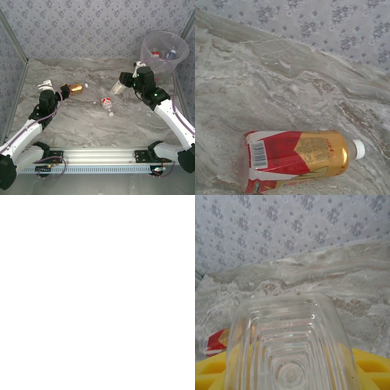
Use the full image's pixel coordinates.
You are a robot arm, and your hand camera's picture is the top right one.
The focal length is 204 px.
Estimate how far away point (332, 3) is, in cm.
47.7
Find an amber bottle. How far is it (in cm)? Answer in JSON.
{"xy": [296, 160], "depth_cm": 24.1}
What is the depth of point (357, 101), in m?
0.45
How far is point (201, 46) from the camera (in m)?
0.41
